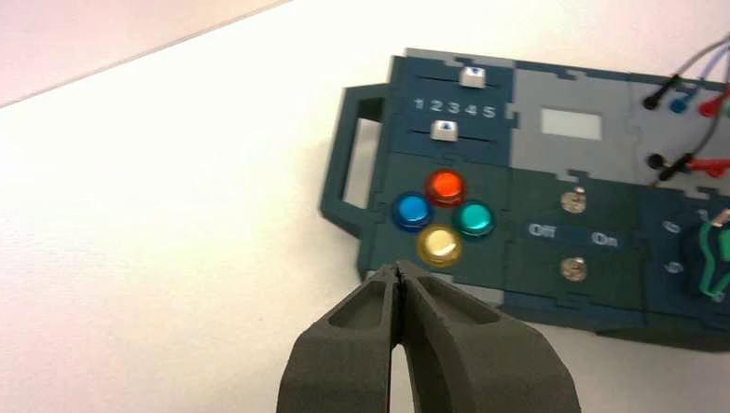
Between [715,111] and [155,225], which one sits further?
[155,225]

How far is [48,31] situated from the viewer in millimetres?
427

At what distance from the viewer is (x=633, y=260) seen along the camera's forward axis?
29.1cm

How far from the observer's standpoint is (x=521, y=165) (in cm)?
32.2

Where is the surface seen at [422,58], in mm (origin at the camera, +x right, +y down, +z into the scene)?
(52, -133, 362)

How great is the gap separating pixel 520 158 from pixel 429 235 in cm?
10.3

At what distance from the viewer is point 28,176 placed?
1.429 ft

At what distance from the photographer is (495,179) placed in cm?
31.8

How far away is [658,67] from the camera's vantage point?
0.451 m

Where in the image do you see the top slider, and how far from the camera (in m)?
[473, 77], 0.338 m

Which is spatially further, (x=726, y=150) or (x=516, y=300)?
(x=726, y=150)

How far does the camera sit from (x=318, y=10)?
0.502m

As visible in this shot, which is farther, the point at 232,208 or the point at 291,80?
the point at 291,80

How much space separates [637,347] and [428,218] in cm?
22.8

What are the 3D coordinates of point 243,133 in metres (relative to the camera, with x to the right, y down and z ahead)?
(-0.132, -0.080, 0.443)

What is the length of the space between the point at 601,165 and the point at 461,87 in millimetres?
131

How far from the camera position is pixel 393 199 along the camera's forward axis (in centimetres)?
31.5

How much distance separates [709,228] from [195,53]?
1.742 ft
